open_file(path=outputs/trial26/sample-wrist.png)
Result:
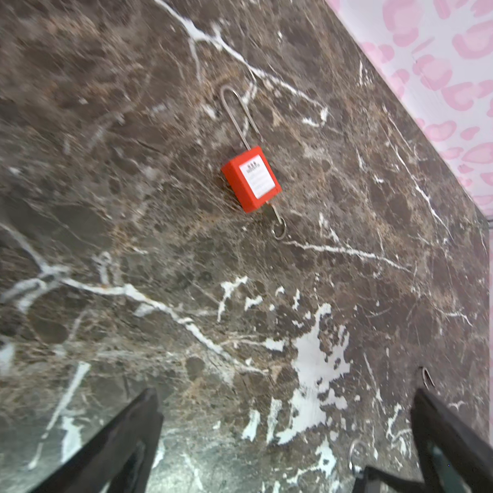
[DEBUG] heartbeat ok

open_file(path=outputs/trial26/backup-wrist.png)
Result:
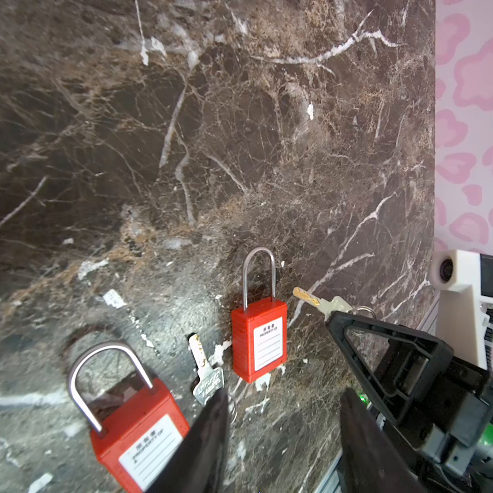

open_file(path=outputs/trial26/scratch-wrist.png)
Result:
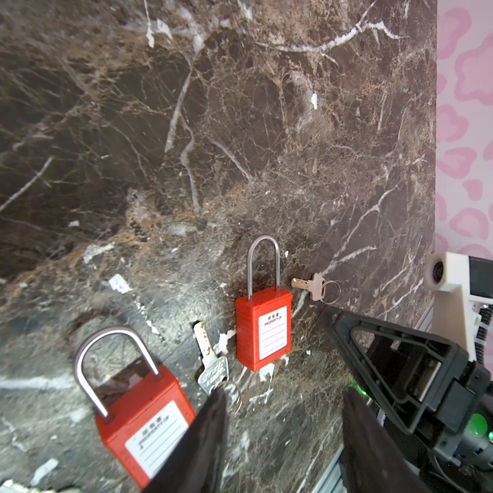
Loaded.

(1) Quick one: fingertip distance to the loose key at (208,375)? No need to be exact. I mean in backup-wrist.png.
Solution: About 11 centimeters.
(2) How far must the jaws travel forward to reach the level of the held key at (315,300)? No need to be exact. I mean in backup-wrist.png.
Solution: Something like 12 centimeters.
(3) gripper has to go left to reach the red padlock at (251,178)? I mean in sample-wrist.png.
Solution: yep
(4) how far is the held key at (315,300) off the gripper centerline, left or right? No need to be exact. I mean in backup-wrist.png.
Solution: Should be 3 centimeters right.
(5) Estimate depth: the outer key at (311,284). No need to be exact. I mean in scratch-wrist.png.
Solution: Maybe 25 centimeters.
